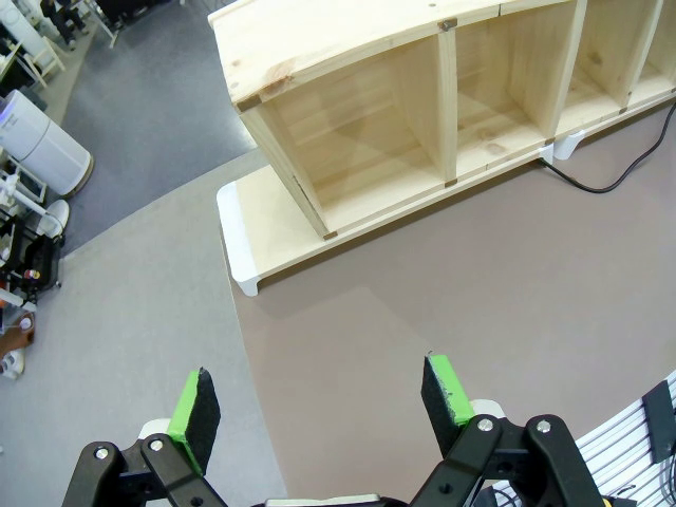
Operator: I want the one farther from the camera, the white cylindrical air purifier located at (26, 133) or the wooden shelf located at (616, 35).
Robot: The white cylindrical air purifier
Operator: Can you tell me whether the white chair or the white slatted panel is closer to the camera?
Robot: The white slatted panel
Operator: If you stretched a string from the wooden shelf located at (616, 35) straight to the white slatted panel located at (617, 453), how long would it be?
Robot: About 0.649 m
